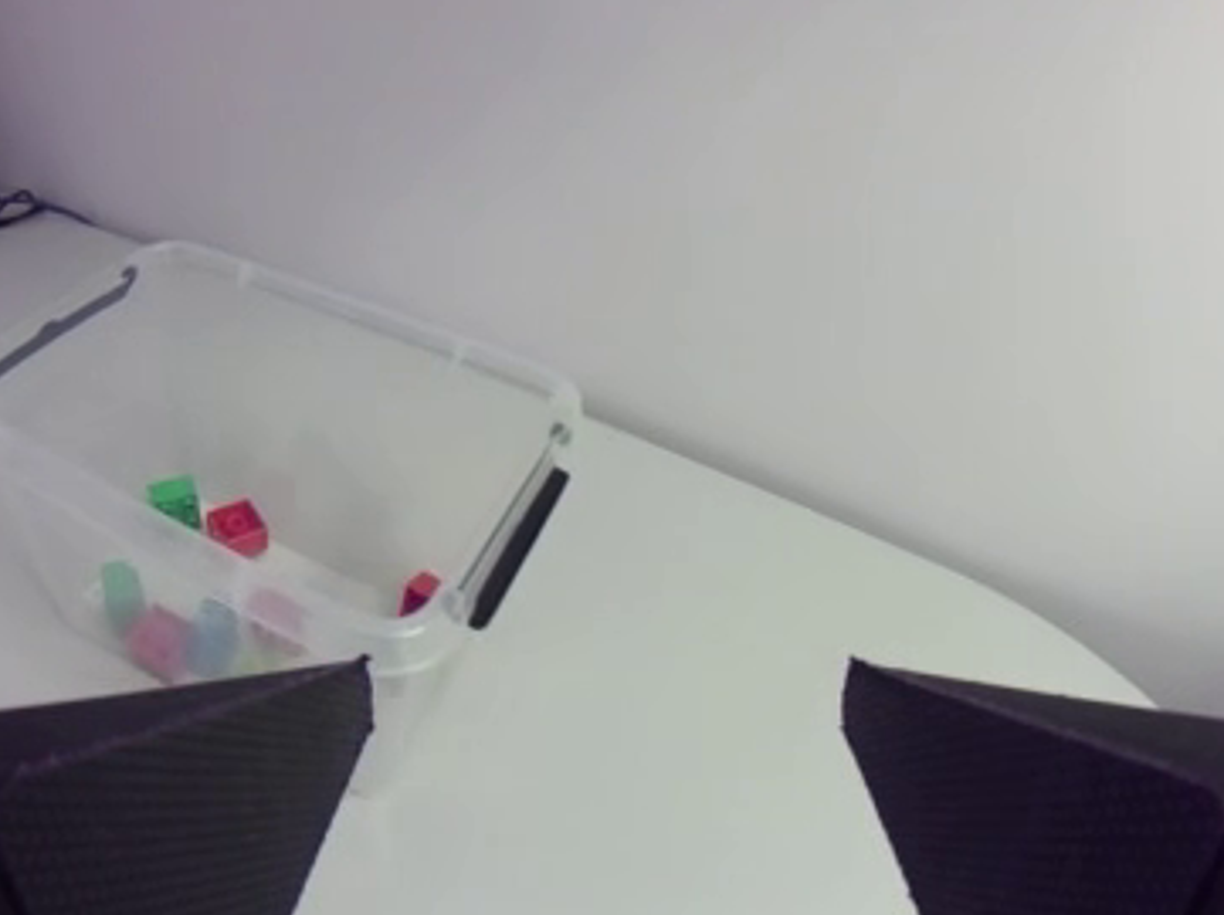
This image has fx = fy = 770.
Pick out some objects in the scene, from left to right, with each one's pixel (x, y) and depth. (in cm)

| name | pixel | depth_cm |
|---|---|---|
| green block | [123, 598] | 31.0 |
| red block | [157, 638] | 32.7 |
| green block | [178, 499] | 43.1 |
| blue block | [211, 642] | 30.1 |
| red block | [239, 526] | 44.6 |

